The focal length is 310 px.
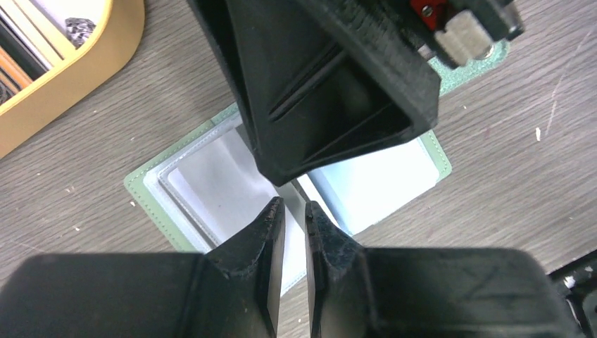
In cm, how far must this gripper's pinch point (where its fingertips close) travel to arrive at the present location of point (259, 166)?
3.6

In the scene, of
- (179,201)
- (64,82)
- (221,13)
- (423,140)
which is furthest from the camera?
(423,140)

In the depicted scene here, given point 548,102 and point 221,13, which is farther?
point 548,102

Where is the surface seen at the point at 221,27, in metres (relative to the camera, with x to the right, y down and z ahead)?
(-0.020, -0.038, 0.080)

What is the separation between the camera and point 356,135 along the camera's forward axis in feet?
0.292

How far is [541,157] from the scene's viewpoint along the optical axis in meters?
0.194

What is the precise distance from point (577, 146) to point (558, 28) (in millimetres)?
76

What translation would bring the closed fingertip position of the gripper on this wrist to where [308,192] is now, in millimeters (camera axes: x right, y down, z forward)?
(8, -6, 14)

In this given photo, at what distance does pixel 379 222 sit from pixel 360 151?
0.115 m

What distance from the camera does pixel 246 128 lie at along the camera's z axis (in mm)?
111

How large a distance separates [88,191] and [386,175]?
166 millimetres

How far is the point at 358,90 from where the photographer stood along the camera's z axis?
0.082m

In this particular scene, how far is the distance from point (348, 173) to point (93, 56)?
129mm

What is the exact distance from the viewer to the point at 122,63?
0.487 feet

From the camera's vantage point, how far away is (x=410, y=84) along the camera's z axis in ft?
0.208

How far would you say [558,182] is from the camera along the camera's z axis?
7.81 inches

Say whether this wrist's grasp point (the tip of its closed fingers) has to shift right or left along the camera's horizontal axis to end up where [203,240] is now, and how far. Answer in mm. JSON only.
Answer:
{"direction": "left", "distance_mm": 48}

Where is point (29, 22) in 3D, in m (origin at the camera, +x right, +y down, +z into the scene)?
(-0.121, -0.067, 0.136)

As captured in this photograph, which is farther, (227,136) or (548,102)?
(548,102)

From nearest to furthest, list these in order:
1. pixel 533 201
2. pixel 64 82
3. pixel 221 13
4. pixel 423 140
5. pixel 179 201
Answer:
pixel 221 13
pixel 64 82
pixel 179 201
pixel 423 140
pixel 533 201

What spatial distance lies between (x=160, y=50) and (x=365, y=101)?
0.128m

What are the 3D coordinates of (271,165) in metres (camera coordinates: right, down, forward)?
(-0.011, -0.002, 0.119)

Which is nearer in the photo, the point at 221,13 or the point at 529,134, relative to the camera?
the point at 221,13

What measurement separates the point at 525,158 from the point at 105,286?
233mm

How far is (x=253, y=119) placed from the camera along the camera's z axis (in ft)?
0.347

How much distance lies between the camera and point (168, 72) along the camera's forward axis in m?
0.163

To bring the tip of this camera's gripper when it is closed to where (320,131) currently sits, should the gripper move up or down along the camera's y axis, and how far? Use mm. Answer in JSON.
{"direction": "up", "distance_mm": 31}
